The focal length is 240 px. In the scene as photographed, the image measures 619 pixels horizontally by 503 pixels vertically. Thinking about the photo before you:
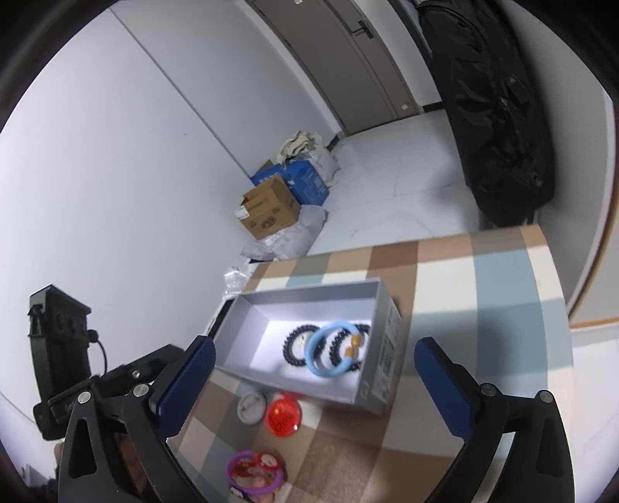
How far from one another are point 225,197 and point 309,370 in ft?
3.89

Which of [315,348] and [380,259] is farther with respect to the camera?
[380,259]

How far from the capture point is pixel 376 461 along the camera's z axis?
13.5cm

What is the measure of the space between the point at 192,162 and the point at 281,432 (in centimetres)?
124.6

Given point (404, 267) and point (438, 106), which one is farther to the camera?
point (438, 106)

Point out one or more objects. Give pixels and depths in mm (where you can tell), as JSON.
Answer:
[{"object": "light blue ring", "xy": [329, 350]}, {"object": "grey open box", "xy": [381, 372], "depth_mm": 161}, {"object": "orange charm", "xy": [350, 346], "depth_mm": 205}, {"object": "white round badge", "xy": [252, 406], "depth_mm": 229}, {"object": "checked tablecloth", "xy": [484, 279], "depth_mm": 186}, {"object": "red round badge", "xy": [282, 416], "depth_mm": 199}]

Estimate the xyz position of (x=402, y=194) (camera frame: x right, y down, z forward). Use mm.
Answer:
(425, -368, 1091)

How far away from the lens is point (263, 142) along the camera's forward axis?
1.44 metres

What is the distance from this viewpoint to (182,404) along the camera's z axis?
6.6cm

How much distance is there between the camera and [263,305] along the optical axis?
0.28m

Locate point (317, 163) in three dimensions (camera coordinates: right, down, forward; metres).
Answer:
(0.009, -0.671, 1.422)

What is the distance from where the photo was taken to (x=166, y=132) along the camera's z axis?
0.88 meters

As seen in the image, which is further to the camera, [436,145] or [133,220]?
[436,145]

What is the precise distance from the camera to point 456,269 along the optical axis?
213 mm

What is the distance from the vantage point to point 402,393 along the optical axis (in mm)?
166

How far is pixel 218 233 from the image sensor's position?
3.778ft

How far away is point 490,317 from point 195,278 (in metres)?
1.13

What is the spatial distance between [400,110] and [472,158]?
210.8 centimetres
